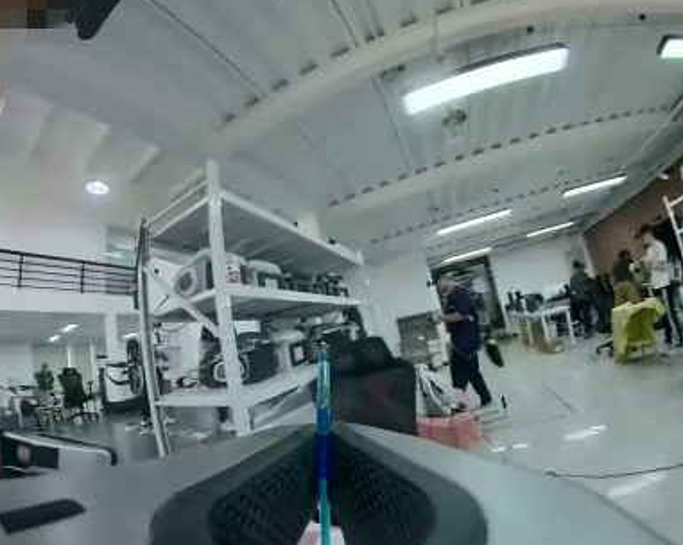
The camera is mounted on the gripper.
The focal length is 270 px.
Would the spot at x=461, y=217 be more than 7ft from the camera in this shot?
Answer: Yes.
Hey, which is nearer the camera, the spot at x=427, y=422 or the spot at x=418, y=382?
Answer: The spot at x=427, y=422.
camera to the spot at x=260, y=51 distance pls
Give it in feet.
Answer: 4.7ft.
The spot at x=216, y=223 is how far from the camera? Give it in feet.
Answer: 3.4ft.
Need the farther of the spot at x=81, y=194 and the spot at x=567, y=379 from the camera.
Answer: The spot at x=81, y=194.
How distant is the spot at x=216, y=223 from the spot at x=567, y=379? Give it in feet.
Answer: 12.9ft.
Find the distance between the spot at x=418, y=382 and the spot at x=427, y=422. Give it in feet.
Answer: 0.9ft.
